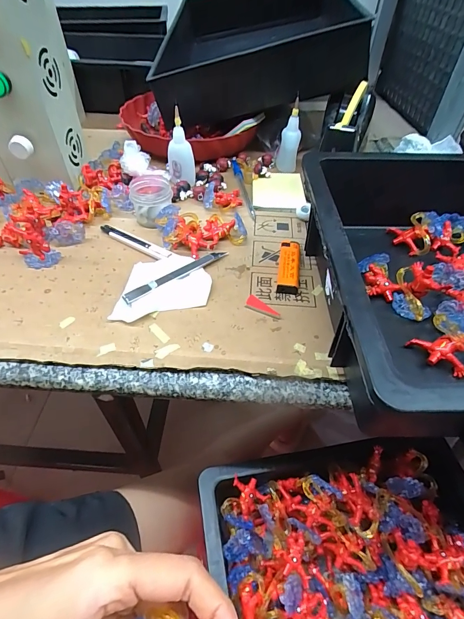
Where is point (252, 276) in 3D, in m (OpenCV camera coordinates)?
(0.024, -0.038, 0.386)

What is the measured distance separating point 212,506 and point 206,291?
247 mm

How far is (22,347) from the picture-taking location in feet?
1.035

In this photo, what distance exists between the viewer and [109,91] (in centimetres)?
72.4

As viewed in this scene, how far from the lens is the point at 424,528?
1.185ft

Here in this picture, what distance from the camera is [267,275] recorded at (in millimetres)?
389

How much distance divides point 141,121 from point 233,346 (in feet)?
1.749

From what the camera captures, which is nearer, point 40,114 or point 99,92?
point 40,114

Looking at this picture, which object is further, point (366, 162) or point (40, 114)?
point (40, 114)

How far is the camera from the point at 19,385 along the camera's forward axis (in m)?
0.305

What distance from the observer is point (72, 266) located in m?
0.394

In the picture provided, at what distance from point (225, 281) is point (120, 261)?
0.131 m

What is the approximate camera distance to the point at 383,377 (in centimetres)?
19.3

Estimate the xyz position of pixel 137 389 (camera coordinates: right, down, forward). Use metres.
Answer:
(-0.084, 0.071, 0.301)

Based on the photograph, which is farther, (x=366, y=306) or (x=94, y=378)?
(x=94, y=378)

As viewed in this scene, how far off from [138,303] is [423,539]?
1.279 feet

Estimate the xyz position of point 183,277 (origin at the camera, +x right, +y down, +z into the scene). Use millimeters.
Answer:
(-53, -34, 368)

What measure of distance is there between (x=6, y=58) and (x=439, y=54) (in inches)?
27.54

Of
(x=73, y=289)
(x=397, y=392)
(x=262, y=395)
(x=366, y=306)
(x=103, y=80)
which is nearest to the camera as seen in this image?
(x=397, y=392)

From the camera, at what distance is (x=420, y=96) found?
2.228 feet

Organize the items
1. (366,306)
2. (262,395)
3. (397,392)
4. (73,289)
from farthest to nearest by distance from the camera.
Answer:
(73,289) → (262,395) → (366,306) → (397,392)

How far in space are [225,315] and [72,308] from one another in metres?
0.159

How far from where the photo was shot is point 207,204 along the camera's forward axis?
480mm
